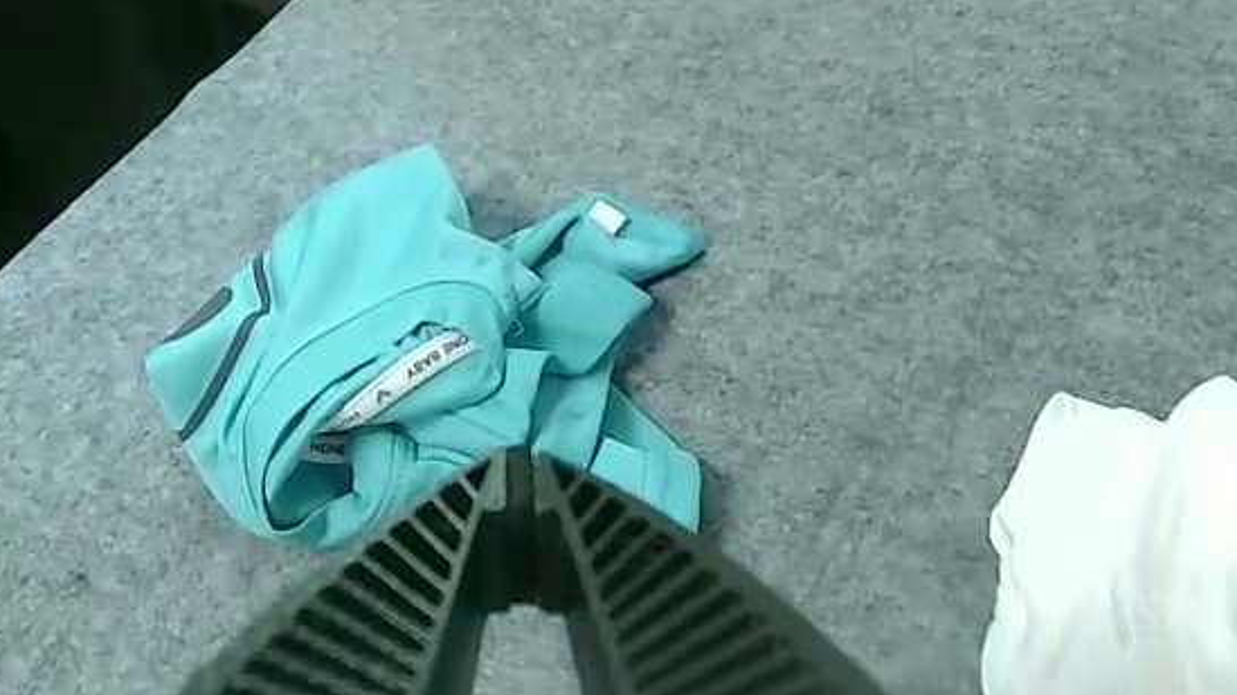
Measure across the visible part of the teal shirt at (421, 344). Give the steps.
Real span: about 16.3 cm
Opposite edges: (149, 359), (625, 333)
Span in pixels = sqrt((625 - 149)^2 + (359 - 333)^2) = 477 px
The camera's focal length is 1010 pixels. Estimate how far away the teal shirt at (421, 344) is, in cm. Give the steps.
Distance from the camera = focal length * real span / span in pixels = 1010 * 16.3 / 477 = 34.5 cm
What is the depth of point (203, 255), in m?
0.442
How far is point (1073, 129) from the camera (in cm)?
39.0
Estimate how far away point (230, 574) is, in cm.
35.2
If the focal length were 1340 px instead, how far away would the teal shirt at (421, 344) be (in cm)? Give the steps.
Distance from the camera = focal length * real span / span in pixels = 1340 * 16.3 / 477 = 45.8 cm
